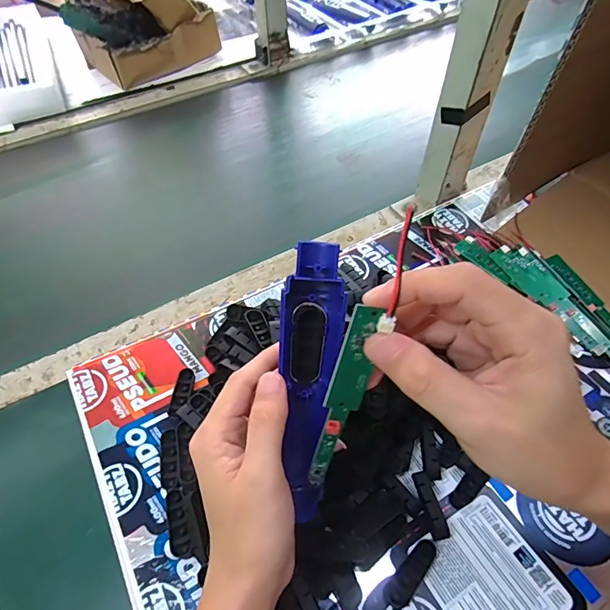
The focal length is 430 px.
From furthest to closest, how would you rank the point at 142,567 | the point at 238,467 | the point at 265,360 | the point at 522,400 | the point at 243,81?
the point at 243,81, the point at 142,567, the point at 265,360, the point at 238,467, the point at 522,400

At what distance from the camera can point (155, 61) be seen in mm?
717

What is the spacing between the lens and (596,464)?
186mm

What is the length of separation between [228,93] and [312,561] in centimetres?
74.5

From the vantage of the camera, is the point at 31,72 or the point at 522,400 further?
the point at 31,72

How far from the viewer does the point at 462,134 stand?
0.469m

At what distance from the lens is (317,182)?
773 millimetres

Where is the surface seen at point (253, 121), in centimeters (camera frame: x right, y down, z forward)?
(-9.4, -33.3, 77.3)

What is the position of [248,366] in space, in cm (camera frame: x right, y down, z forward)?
(-3.5, 3.9, 26.7)

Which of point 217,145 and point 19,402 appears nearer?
point 19,402

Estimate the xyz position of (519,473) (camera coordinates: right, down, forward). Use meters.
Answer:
(0.095, 0.074, 0.189)

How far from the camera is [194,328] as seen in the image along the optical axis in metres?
0.429

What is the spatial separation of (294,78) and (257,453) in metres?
0.760

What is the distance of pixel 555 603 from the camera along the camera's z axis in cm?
28.8

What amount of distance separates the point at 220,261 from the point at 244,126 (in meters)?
0.248

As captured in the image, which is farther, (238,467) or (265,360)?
(265,360)

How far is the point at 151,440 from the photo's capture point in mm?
363

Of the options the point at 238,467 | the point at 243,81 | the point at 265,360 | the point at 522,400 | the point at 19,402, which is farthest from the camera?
the point at 243,81

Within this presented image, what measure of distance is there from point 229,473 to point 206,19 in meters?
0.797

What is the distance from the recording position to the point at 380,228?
531 millimetres

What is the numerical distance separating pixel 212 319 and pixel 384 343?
271mm

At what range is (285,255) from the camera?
1.659 ft

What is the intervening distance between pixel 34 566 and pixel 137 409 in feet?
0.428
